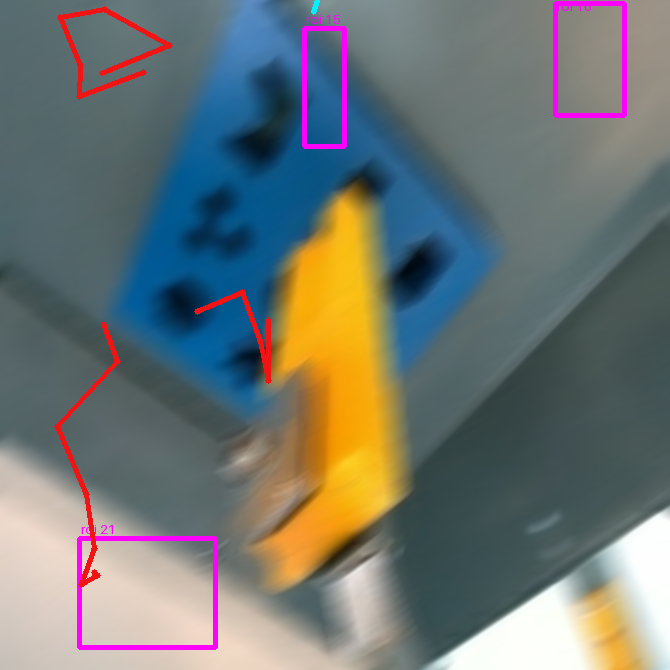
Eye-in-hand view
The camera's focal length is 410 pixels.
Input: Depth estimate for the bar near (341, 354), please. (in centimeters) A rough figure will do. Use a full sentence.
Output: The range from the camera to the bar near (341, 354) is 14 centimetres.
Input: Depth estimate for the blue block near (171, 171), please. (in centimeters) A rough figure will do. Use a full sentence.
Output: The distance from the camera to the blue block near (171, 171) is 29 centimetres.
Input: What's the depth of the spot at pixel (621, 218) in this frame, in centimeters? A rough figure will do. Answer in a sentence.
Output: The distance from the camera to the spot at pixel (621, 218) comes out to 36 centimetres.
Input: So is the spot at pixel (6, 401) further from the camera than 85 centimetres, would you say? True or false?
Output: false
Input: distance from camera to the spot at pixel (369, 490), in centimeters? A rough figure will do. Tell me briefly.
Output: The spot at pixel (369, 490) sits 12 centimetres from the camera.
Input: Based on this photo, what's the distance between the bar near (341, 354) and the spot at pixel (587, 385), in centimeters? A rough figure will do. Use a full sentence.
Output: The distance from the bar near (341, 354) to the spot at pixel (587, 385) is 31 centimetres.
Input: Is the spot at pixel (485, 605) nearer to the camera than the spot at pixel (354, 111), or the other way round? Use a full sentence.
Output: Looking at the spot at pixel (354, 111) and the spot at pixel (485, 605), what sits nearer the lens is the spot at pixel (354, 111).
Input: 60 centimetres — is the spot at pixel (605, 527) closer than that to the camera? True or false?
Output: true
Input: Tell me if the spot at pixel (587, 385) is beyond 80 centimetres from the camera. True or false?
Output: false
